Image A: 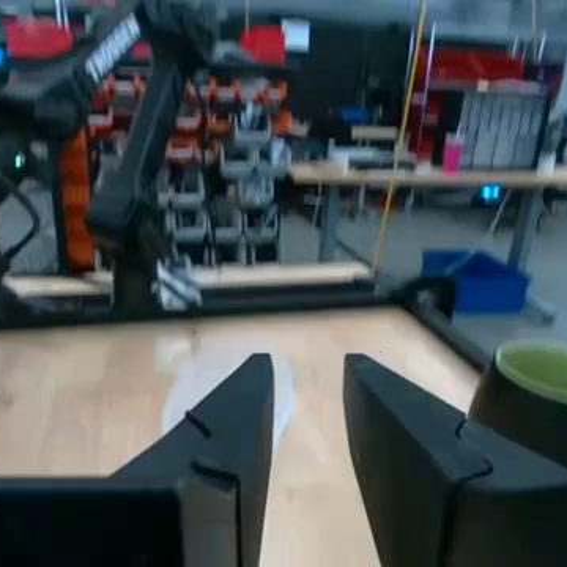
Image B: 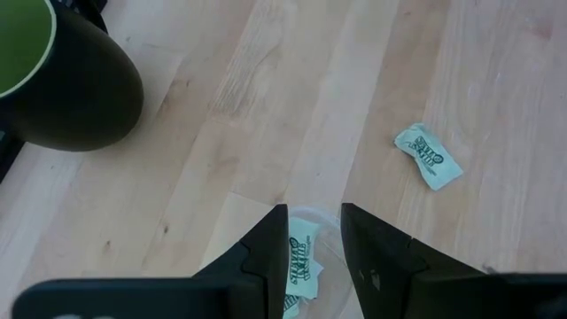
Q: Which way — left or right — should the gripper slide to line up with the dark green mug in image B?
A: Left.
